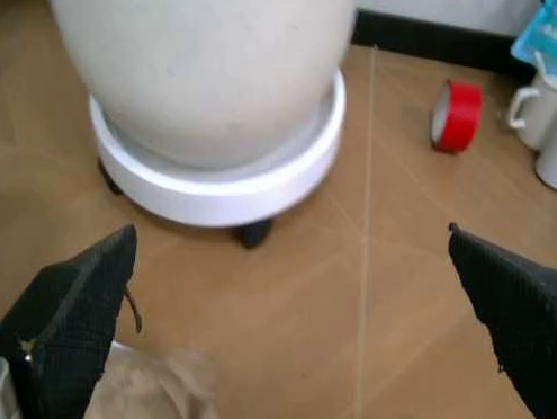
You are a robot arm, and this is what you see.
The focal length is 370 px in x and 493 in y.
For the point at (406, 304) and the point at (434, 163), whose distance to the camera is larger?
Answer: point at (434, 163)
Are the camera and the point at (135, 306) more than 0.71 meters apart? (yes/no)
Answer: no
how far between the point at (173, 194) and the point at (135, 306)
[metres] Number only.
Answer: 0.128
